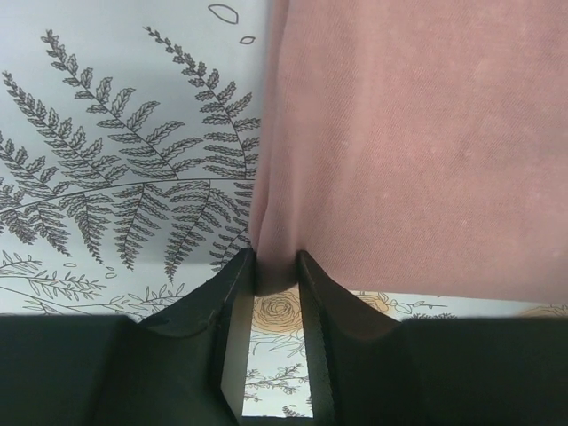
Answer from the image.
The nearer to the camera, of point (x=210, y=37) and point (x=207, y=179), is point (x=210, y=37).
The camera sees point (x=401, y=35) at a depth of 9.3cm.
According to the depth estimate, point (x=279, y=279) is 14.0cm from the camera.
